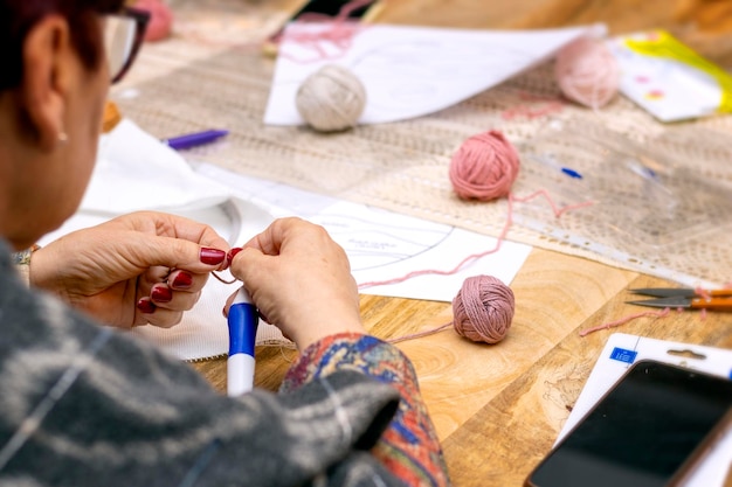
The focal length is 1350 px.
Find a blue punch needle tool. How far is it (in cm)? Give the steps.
Pixel: (241, 343)
Endpoints: (239, 395), (243, 286)
Span in the image = sqrt((243 - 239)^2 + (395 - 286)^2) = 109 px
True span ≈ 7.5 cm
Depth = focal length * true span / span in the image = 1350 * 7.5 / 109 = 92.9 cm
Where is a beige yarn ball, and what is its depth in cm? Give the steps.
Pixel: (331, 98)
Endpoints: (297, 110), (364, 88)
Span in the image = sqrt((364 - 297)^2 + (110 - 88)^2) = 71 px
True span ≈ 6.5 cm
Depth = focal length * true span / span in the image = 1350 * 6.5 / 71 = 123.6 cm
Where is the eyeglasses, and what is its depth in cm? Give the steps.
Pixel: (123, 39)
Endpoints: (112, 82), (132, 8)
Span in the image = sqrt((132 - 112)^2 + (82 - 8)^2) = 77 px
True span ≈ 5.0 cm
Depth = focal length * true span / span in the image = 1350 * 5.0 / 77 = 87.7 cm
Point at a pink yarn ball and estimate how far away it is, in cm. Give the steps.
Pixel: (484, 167)
Endpoints: (457, 194), (509, 141)
Span in the image = sqrt((509 - 457)^2 + (194 - 141)^2) = 74 px
True span ≈ 6.2 cm
Depth = focal length * true span / span in the image = 1350 * 6.2 / 74 = 113.1 cm
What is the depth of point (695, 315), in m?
1.00
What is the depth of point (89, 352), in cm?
74.8
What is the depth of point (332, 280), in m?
0.91
